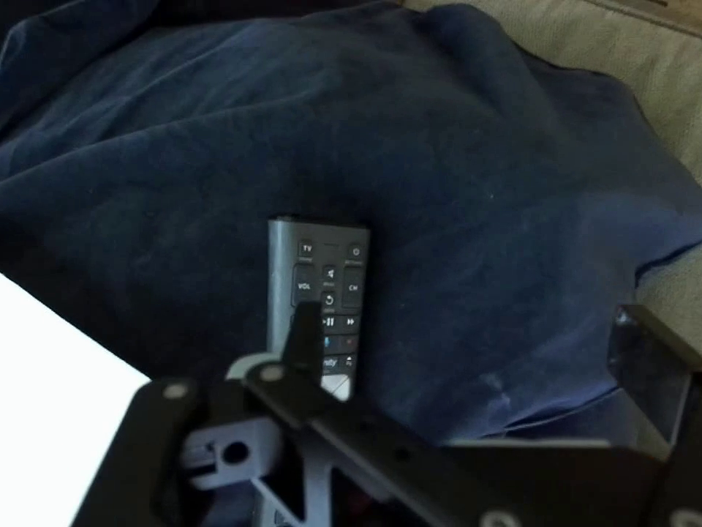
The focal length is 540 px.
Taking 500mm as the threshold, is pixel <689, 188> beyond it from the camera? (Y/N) N
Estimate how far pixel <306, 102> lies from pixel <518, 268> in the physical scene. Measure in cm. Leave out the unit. 14.3
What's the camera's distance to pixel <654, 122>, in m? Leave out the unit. 0.430
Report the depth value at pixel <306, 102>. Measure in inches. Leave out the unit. 11.4
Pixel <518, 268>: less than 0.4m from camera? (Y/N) Y
